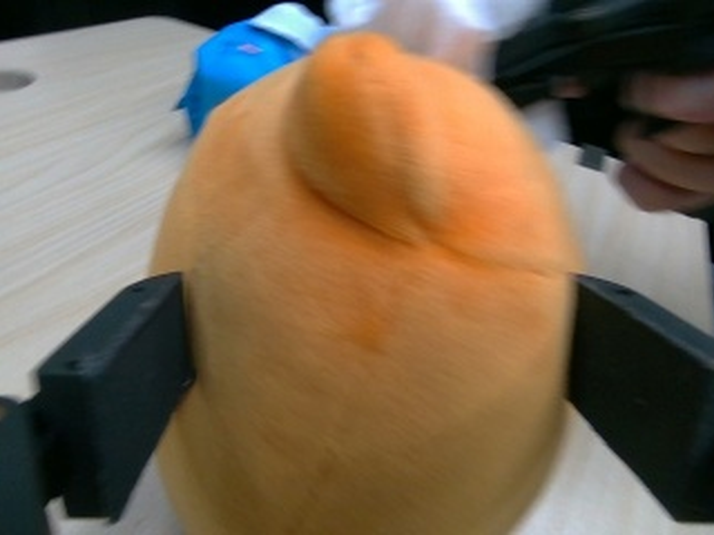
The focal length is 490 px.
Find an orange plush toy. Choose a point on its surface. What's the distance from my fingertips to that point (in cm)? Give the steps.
Where the fingertips would meet: pixel (369, 299), depth ≈ 11.4 cm
Orange plush toy: pixel (369, 313), depth ≈ 7.6 cm
Ahead = object depth - fingertip depth = 7.6 - 11.4 = -3.8 cm
Right of the fingertips ≈ -0.3 cm
Down from the fingertips ≈ 0.0 cm
Total distance = sqrt(ahead^2 + right^2 + down^2) = sqrt((-3.8)^2 + (-0.3)^2 + 0.0^2) = 3.8 cm
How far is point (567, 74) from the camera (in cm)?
14.0
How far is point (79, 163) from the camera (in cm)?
30.2
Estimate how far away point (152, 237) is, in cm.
25.5
